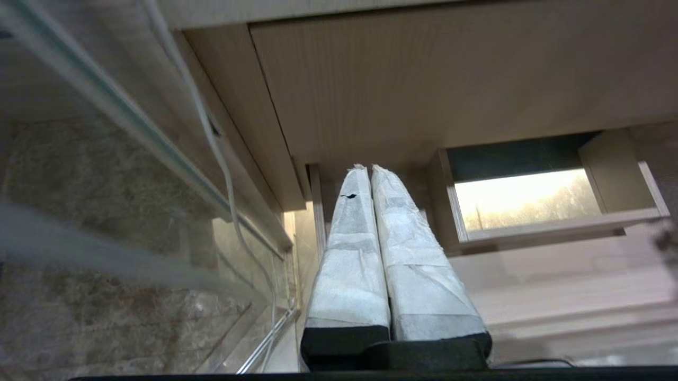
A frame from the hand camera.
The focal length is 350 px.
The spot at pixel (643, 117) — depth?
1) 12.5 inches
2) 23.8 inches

2)

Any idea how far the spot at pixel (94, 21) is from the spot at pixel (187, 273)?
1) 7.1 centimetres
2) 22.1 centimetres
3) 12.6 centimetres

2)

